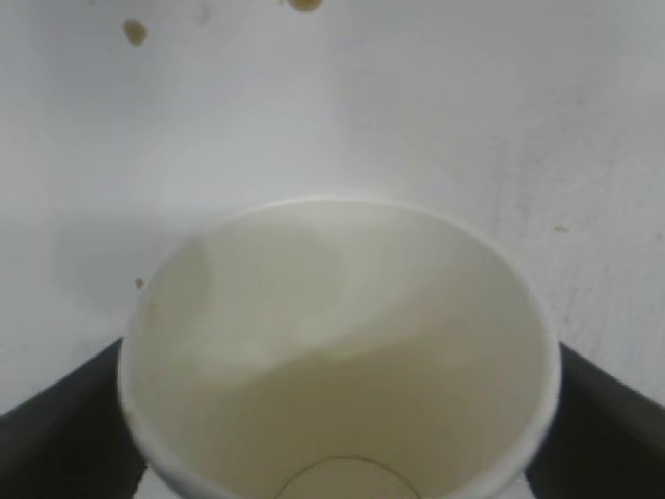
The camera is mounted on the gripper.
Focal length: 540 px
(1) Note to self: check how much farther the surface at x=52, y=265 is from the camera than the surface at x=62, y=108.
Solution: 1.1 inches
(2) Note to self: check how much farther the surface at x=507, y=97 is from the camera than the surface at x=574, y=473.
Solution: 1.5 inches
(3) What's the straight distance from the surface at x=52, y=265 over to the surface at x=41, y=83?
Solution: 2.3 inches
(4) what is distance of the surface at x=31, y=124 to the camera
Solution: 5.7 inches
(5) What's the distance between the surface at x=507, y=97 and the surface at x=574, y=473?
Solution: 3.1 inches
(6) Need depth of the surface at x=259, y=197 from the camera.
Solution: 5.7 inches
